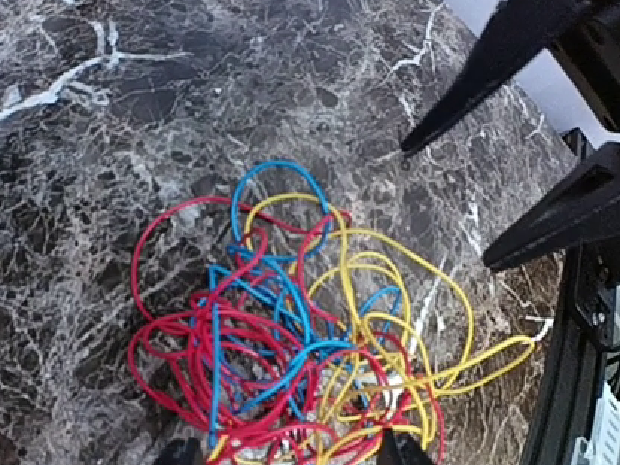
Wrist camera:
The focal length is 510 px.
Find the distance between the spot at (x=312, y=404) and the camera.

20.5 cm.

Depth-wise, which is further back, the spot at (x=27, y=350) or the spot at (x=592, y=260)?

The spot at (x=592, y=260).

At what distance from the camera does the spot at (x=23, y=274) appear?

16.9 cm.

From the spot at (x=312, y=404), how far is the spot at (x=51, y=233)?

12.6 cm.

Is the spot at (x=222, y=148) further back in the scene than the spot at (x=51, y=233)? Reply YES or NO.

YES.

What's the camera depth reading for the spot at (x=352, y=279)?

26.3 cm.

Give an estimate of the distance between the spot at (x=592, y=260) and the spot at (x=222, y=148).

36.0 cm.

